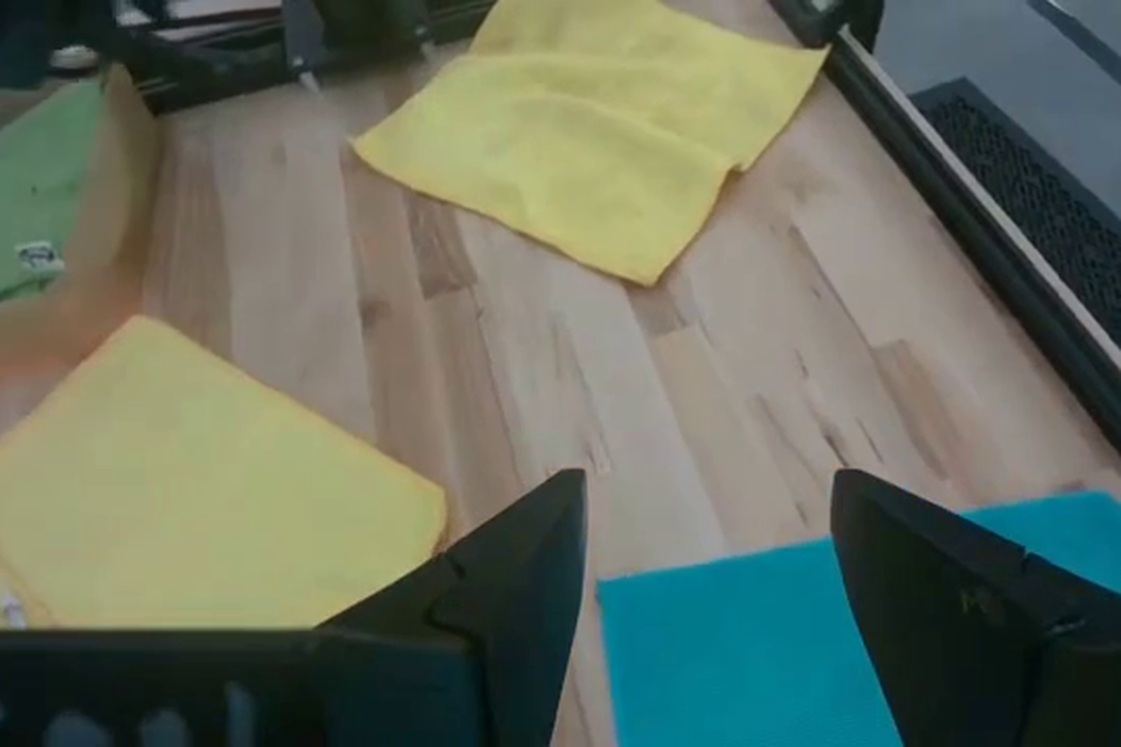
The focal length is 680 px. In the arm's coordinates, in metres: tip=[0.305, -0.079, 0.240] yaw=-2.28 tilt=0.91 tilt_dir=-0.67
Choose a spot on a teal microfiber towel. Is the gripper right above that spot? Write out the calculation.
Teal microfiber towel: at (737, 662)
Going straight down, the gripper lands at: (688, 693)
Offset right in the image ≈ 0.025 m
Offset up in the image ≈ 0.014 m
Image right, in the arm's axes = (cos(yaw), sin(yaw)) = (cos(-2.28), sin(-2.28)) = (-0.651, -0.759)
Image up, in the arm's axes = (-sin(yaw), cos(yaw)) = (0.759, -0.651)
Move = offset right * image right + offset up * image up = 0.025 * (-0.651, -0.759) + 0.014 * (0.759, -0.651) = (-0.006, -0.028) m
Target = tip + move = (0.305, -0.079) + (-0.006, -0.028) = (0.299, -0.107) m
Distance to move = sqrt((-0.006)^2 + (-0.028)^2) = 0.029 m
Lined up (within 0.02 m)? 0.029 >= 0.02, so no
